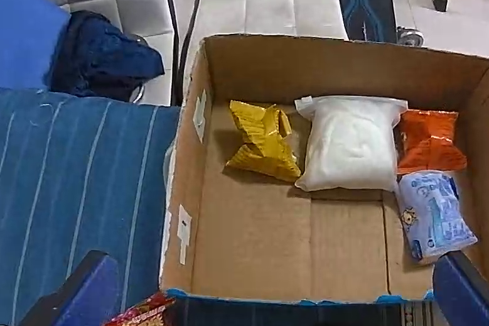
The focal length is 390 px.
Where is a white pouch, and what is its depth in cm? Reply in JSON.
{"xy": [349, 144], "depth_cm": 37.9}
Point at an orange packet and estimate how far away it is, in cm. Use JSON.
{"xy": [429, 141], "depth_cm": 38.7}
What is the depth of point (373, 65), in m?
0.40
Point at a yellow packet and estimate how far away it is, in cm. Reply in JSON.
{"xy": [259, 141], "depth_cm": 37.4}
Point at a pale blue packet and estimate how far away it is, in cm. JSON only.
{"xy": [435, 216], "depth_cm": 35.2}
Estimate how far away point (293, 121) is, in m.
0.44
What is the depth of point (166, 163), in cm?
41.6
